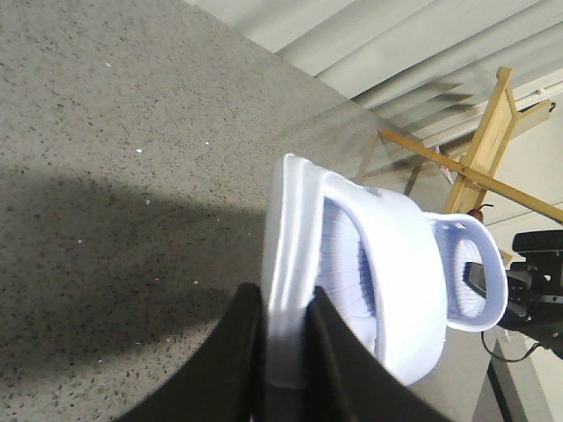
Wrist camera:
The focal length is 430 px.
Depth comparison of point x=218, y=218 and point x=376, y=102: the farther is point x=376, y=102.
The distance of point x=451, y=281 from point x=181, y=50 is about 325mm.
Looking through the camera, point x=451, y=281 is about 384mm away.
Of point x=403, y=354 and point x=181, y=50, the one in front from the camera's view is point x=403, y=354.
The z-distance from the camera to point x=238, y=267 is 373mm.
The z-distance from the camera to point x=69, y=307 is 235mm.
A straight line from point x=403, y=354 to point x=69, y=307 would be 175mm long.
